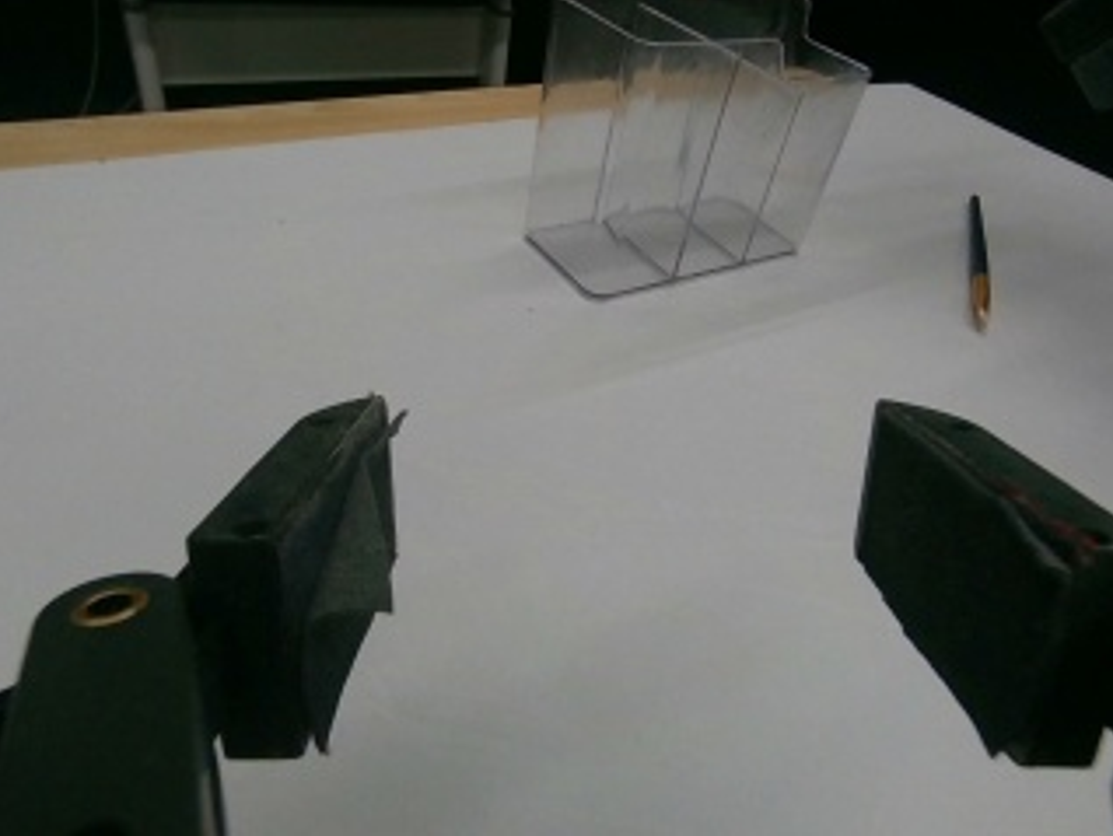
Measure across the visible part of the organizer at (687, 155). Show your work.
Physical size ~ 13.3 cm
Edges: (537, 146), (841, 146)
Size in the image = 841 - 537 = 304 px
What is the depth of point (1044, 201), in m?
0.481
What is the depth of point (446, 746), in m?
0.170
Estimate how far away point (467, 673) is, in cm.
18.4
